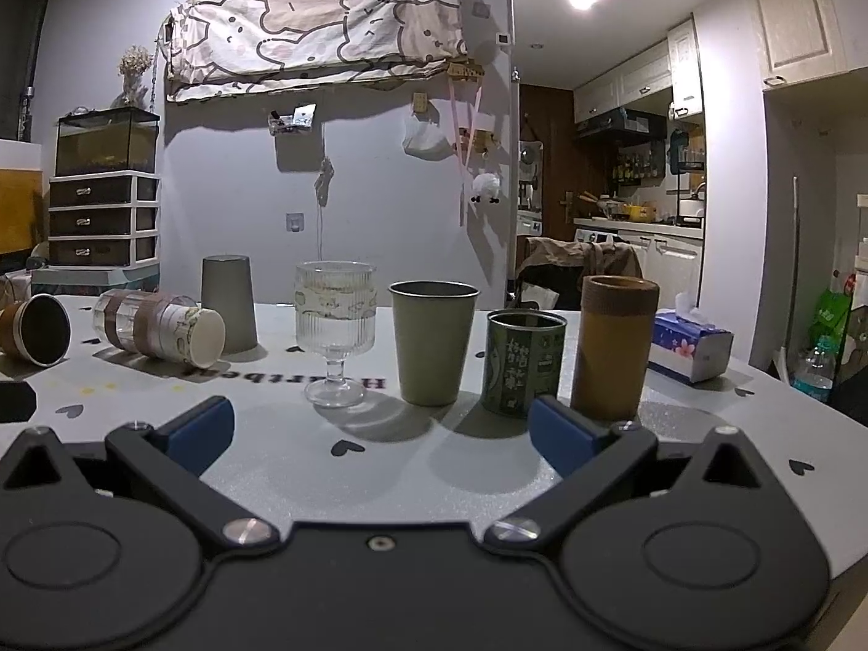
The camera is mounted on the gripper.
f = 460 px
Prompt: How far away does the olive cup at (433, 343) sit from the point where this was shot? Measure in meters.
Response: about 0.396 meters

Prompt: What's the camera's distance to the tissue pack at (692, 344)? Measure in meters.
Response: about 0.419 meters

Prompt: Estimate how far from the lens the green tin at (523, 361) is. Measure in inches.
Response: about 14.7 inches

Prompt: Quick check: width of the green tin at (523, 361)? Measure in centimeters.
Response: about 7.0 centimeters

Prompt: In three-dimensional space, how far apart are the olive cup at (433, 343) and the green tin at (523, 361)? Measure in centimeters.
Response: about 7.9 centimeters

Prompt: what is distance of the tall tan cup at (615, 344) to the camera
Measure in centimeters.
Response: about 35.5 centimeters

